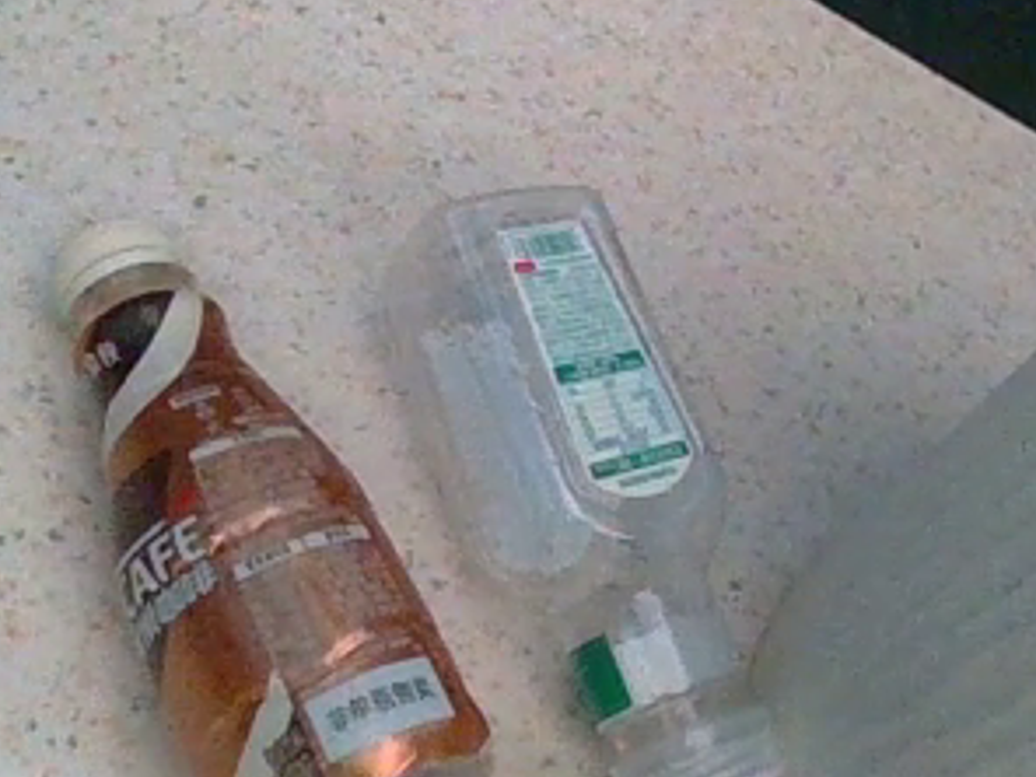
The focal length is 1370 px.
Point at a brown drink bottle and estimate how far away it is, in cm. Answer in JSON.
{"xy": [264, 589], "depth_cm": 27.8}
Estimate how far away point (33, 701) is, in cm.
30.1
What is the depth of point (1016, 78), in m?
0.578
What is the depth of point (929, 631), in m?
0.298
